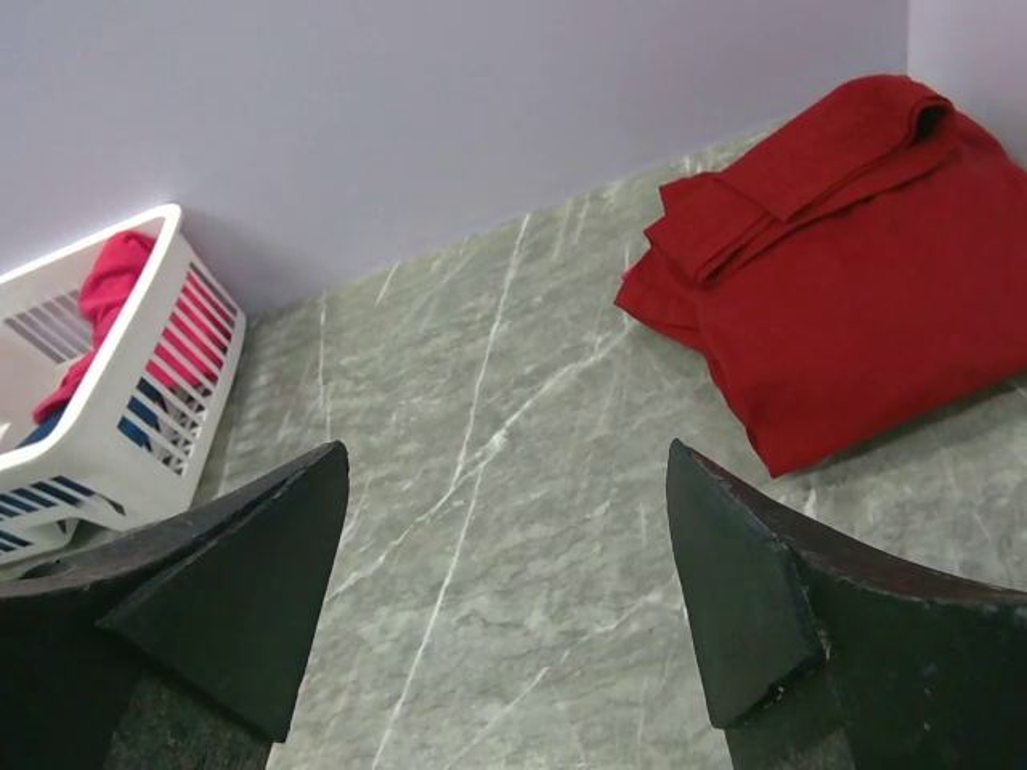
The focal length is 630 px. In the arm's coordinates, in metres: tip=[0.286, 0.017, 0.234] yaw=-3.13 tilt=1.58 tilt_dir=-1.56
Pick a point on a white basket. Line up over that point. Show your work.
White basket: pixel (87, 472)
Going straight down, the gripper lands at: (697, 698)
Gap right in the image ≈ -0.398 m
Gap up in the image ≈ 0.162 m
Image right, in the arm's axes = (cos(yaw), sin(yaw)) = (cos(-3.13), sin(-3.13)) = (-1.000, -0.012)
Image up, in the arm's axes = (-sin(yaw), cos(yaw)) = (0.012, -1.000)
Move = gap right · image right + gap up · image up = -0.398 · (-1.000, -0.012) + 0.162 · (0.012, -1.000) = (0.400, -0.157) m
Goal = tip + move = (0.286, 0.017) + (0.400, -0.157) = (0.686, -0.140) m
Distance to move = √(0.400² + (-0.157)²) = 0.430 m
Lined up to begin with (within 0.02 m)? 0.430 ≥ 0.02, so no
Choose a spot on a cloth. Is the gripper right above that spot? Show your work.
Cloth: pixel (843, 276)
Going straight down, the gripper lands at: (697, 698)
Gap right in the image ≈ 0.129 m
Gap up in the image ≈ 0.201 m
Image right, in the arm's axes = (cos(yaw), sin(yaw)) = (cos(-3.13), sin(-3.13)) = (-1.000, -0.012)
Image up, in the arm's axes = (-sin(yaw), cos(yaw)) = (0.012, -1.000)
Move = gap right · image right + gap up · image up = 0.129 · (-1.000, -0.012) + 0.201 · (0.012, -1.000) = (-0.127, -0.203) m
Goal = tip + move = (0.286, 0.017) + (-0.127, -0.203) = (0.159, -0.186) m
Distance to move = √((-0.127)² + (-0.203)²) = 0.239 m
Lined up (within 0.02 m)? 0.239 ≥ 0.02, so no
